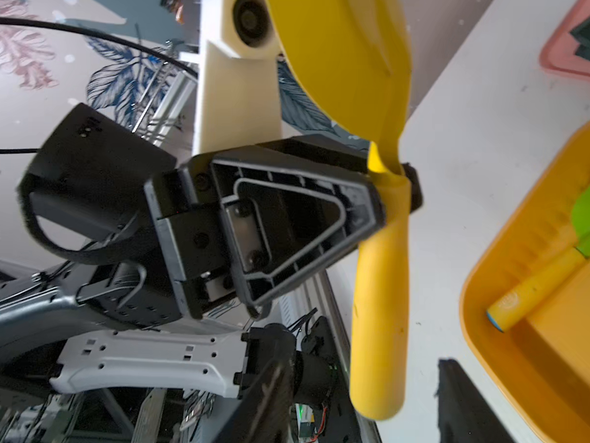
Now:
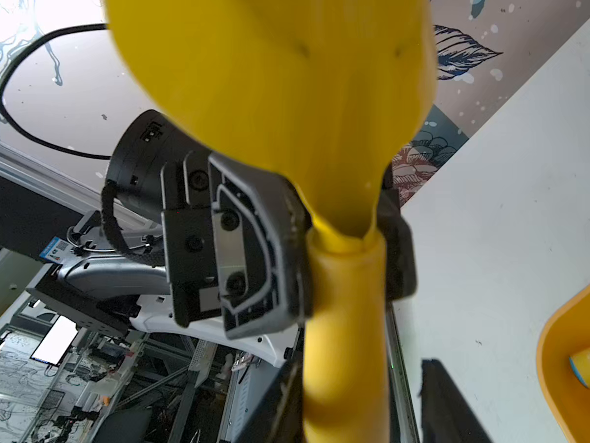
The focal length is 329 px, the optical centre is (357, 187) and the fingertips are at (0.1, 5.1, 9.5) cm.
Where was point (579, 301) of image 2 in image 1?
[485, 260]
